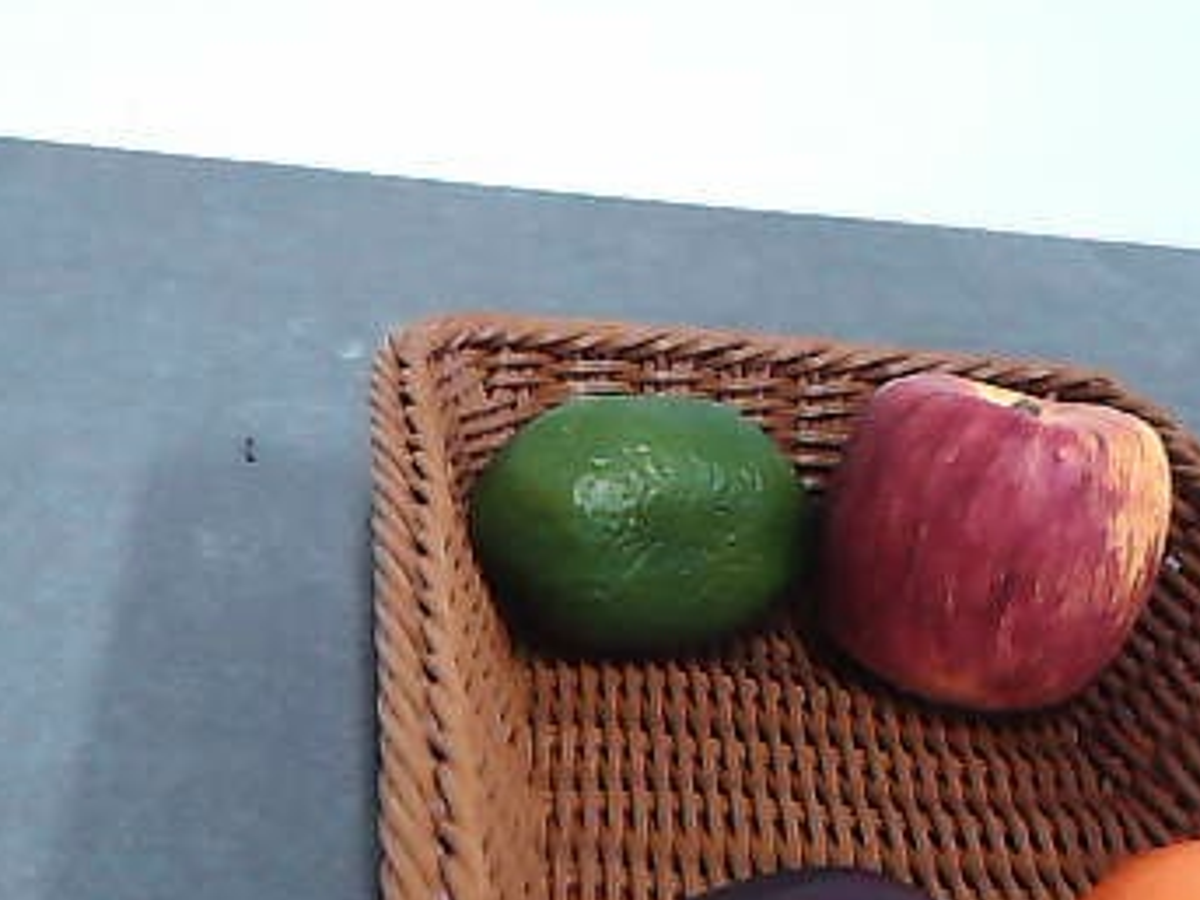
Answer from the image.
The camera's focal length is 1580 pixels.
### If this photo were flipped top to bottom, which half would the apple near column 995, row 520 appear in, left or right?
right

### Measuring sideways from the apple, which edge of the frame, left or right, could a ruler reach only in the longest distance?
left

